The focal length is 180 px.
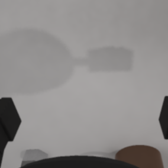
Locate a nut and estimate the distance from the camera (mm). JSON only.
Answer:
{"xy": [33, 156], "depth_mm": 330}

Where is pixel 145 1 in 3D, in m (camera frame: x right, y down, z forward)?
(0.056, -0.074, 0.157)

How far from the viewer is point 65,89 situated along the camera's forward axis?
0.785 feet

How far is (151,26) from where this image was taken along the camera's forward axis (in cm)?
17.1

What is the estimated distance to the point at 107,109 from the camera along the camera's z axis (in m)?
0.26

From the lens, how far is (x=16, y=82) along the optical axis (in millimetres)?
240

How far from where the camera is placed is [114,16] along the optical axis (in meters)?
0.17

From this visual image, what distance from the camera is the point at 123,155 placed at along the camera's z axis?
0.31m

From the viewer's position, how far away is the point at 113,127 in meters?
0.28

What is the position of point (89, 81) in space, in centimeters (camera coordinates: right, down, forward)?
(0.8, -0.3, 22.6)

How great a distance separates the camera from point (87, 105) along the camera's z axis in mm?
254
